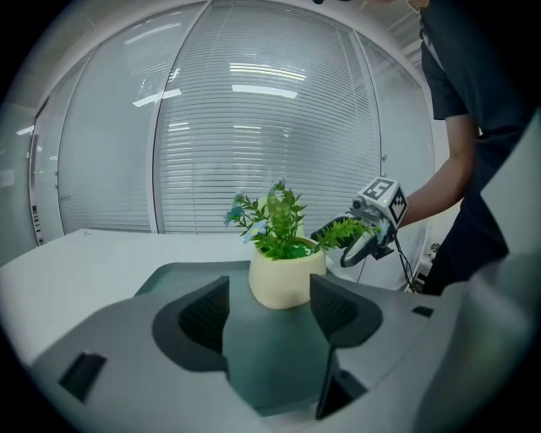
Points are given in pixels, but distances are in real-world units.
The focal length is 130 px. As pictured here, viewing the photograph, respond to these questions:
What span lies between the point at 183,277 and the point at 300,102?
66.2 centimetres

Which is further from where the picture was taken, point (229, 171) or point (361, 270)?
point (361, 270)

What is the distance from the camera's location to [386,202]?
0.173 meters

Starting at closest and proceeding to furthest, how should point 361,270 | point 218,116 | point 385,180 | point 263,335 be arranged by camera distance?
1. point 263,335
2. point 385,180
3. point 218,116
4. point 361,270

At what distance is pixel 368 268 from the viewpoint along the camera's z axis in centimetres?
59.4

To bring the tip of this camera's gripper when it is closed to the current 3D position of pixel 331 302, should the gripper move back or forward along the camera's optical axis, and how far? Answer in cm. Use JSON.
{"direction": "back", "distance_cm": 4.8}

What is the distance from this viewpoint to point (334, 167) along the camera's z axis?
0.469 m

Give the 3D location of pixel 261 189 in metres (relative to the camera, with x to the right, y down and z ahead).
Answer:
(-0.033, -0.109, 0.476)

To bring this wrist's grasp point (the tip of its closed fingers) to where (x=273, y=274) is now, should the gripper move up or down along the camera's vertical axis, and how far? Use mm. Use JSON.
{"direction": "down", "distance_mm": 24}

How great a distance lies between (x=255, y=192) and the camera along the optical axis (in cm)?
47.8

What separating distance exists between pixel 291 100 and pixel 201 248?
2.064ft

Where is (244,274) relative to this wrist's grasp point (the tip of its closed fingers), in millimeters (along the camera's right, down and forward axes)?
(-60, 63, 135)

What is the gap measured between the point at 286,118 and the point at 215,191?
38.6 cm

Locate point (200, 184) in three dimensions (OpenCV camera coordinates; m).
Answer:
(-0.270, -0.128, 0.449)

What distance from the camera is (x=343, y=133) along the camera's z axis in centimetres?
43.2

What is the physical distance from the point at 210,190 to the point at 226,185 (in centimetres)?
7.0

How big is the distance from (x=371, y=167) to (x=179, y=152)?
2.721ft

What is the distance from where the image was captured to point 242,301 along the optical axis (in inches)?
7.30

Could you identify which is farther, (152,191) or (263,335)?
(152,191)

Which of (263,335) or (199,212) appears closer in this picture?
(263,335)

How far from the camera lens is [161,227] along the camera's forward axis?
0.444 m

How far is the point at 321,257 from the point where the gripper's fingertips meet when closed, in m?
0.090

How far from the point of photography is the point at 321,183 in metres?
0.484

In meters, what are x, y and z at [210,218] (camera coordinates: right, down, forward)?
(-0.244, 0.004, 0.485)

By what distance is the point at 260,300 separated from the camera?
0.182 meters

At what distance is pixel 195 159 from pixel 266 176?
283 millimetres

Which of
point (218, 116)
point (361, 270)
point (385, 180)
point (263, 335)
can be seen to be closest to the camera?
point (263, 335)
